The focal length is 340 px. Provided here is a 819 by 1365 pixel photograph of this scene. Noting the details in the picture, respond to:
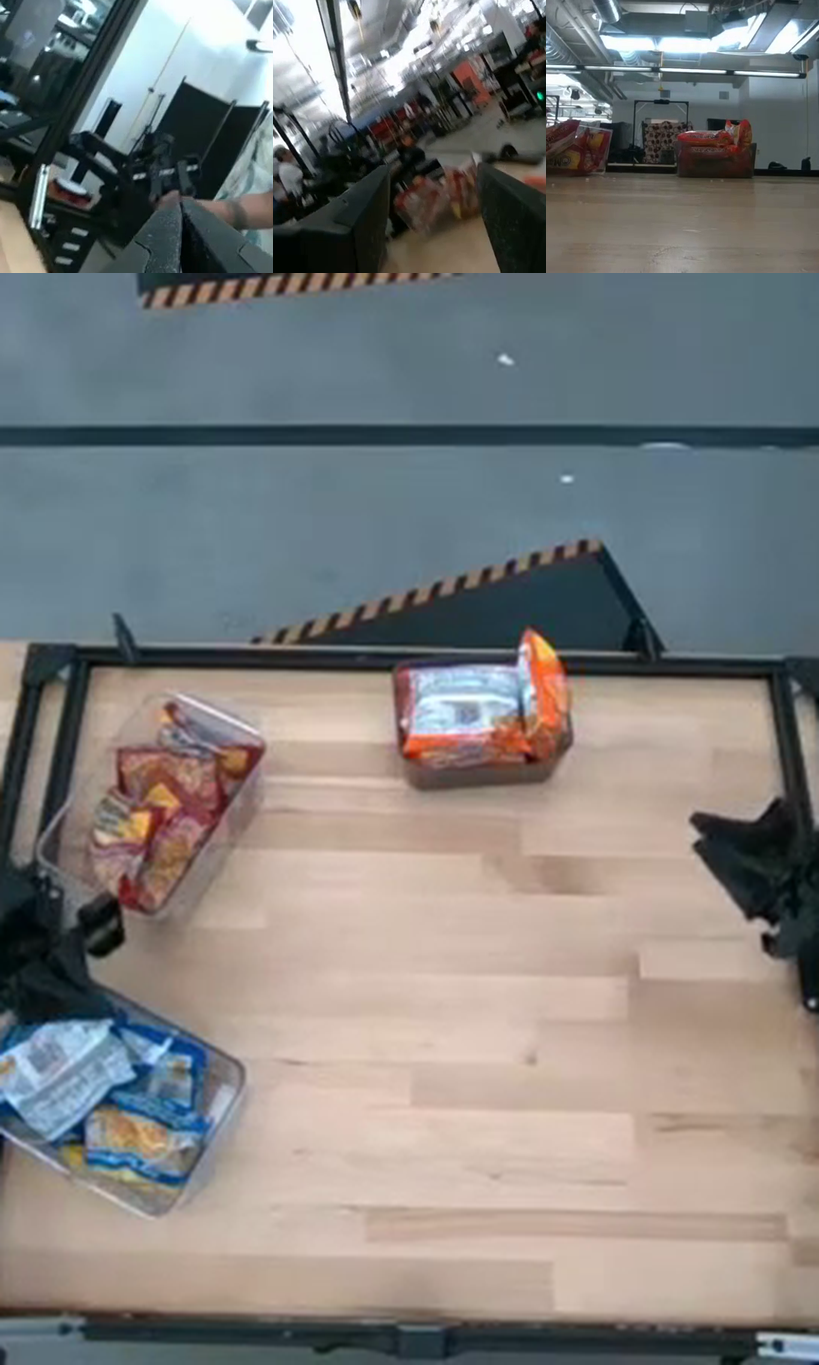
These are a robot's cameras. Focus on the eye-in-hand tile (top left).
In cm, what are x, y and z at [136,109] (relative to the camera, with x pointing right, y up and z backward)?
(0.7, 25.3, -326.4)

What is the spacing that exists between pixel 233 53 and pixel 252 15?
42.1 centimetres

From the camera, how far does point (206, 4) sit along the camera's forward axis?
319.4 cm

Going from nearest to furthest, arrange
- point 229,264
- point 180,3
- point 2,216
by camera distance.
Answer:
point 229,264
point 2,216
point 180,3

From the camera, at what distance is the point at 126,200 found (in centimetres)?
95.8

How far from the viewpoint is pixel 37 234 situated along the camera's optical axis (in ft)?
2.27

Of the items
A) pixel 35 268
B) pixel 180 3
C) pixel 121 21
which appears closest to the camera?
pixel 35 268

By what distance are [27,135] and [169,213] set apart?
807 mm

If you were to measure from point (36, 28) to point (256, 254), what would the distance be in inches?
54.76

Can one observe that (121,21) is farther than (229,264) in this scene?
Yes

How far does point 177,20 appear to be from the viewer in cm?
318.4

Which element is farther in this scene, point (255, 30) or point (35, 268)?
point (255, 30)

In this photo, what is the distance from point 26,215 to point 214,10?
2.95m

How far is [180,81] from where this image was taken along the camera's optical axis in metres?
3.26

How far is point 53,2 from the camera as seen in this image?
53.02 inches

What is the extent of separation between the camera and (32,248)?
636 millimetres

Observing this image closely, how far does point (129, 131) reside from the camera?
3287 millimetres

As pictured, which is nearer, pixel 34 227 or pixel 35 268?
pixel 35 268

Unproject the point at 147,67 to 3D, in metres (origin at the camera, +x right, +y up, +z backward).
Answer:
(0.106, 0.642, -3.210)

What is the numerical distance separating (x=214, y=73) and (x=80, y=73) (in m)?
2.69

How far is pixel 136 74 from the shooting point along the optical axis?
3.21 meters

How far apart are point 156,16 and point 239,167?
164.1cm

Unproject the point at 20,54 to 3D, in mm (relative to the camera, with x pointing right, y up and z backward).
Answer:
(-436, 308, -1311)
